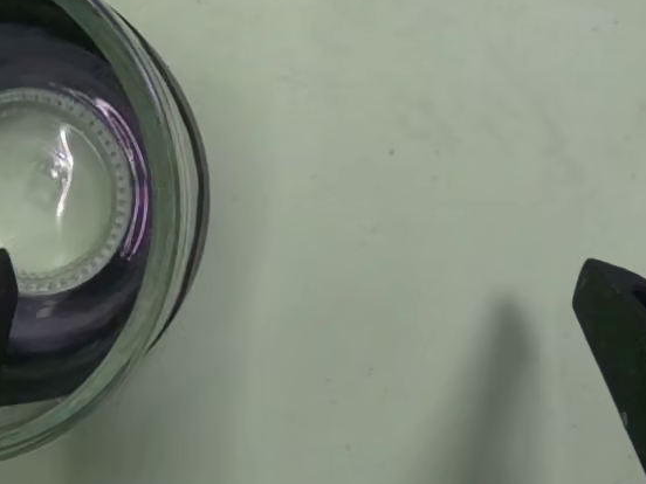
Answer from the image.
Range to the point at [456, 296]? (in centimetres) Approximately 15.2 centimetres.
the depth at the point at [259, 178]? (in centimetres) Around 15.3 centimetres.
Distance, the green tray at [431, 115] to the point at [458, 346]? (in centimetres) I'd say 4.6 centimetres.
Next: the point at [645, 381] or the point at [458, 346], which is closer to the camera? Going with the point at [645, 381].
how far away is the green tray at [431, 115] from the camera in this shot
(in centimetres) It's 15.3 centimetres away.
Depth to the point at [8, 471], please. (in centimetres) Depth: 15.1 centimetres.
Less than 7.3 centimetres between the lens and the point at [178, 325]? nope
